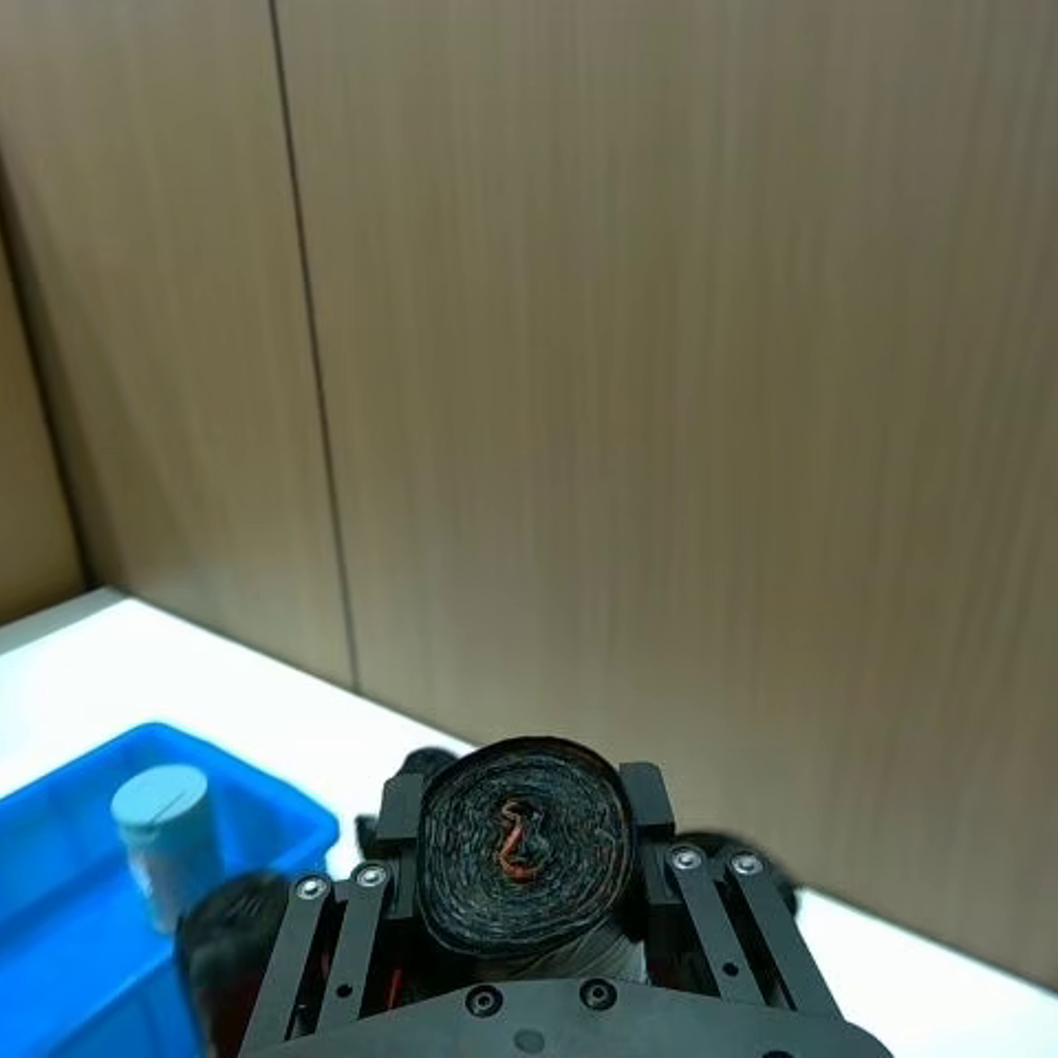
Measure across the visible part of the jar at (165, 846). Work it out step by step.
Actual span: about 4.5 cm
Endpoints: (128, 860), (215, 829)
Apparent span = sqrt((215 - 128)^2 + (860 - 829)^2) = 92 px
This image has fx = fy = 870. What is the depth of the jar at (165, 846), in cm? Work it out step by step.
Distance from the camera = focal length * actual span / apparent span = 870 * 4.5 / 92 = 42.6 cm
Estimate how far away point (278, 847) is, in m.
0.485
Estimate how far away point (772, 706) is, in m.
0.468
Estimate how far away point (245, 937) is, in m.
0.270
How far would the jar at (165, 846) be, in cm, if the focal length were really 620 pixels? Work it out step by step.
Distance from the camera = focal length * actual span / apparent span = 620 * 4.5 / 92 = 30.3 cm
